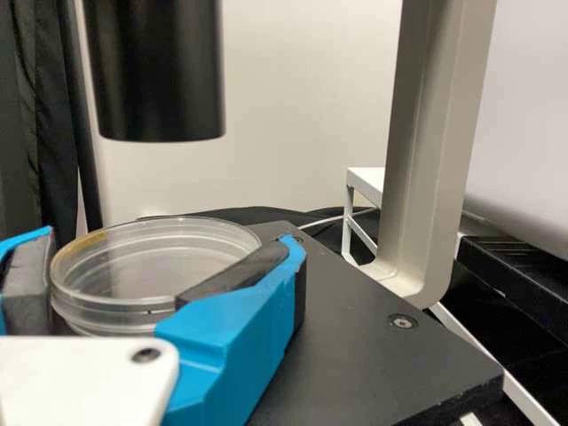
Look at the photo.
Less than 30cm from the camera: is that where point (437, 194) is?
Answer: yes
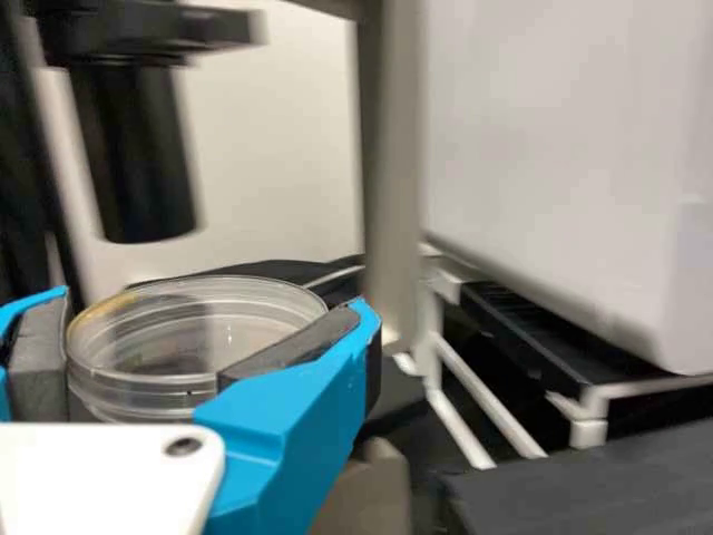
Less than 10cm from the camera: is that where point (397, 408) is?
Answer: no
